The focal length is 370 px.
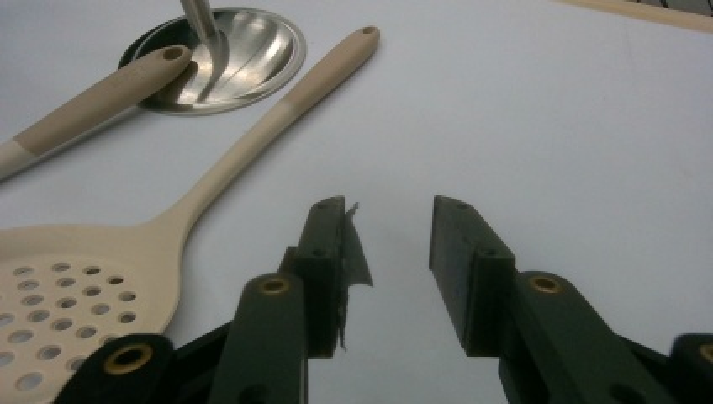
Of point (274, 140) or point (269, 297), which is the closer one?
point (269, 297)

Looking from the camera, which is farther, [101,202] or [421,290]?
[101,202]

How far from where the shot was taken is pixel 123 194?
0.709 feet

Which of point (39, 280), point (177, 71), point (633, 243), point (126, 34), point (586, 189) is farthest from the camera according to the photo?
point (126, 34)

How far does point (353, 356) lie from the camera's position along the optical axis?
6.48 inches

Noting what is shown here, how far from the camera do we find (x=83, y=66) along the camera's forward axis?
28.8 centimetres

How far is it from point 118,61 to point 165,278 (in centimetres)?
21.8

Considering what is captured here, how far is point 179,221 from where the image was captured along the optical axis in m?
0.194

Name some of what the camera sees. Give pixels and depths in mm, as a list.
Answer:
- perforated skimmer (103, 287): 163 mm

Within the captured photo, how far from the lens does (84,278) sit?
0.164 meters

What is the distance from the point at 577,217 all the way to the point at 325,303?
186 millimetres

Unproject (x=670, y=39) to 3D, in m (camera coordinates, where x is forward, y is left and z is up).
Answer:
(0.311, -0.270, 0.140)

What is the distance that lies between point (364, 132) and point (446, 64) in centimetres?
10.1

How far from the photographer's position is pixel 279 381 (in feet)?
0.163

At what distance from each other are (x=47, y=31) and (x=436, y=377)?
0.410 m

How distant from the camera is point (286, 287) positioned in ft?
0.235

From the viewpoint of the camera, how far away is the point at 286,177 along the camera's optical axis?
0.223 metres

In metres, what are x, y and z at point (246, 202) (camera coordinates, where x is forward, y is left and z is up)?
(0.212, 0.063, 0.000)
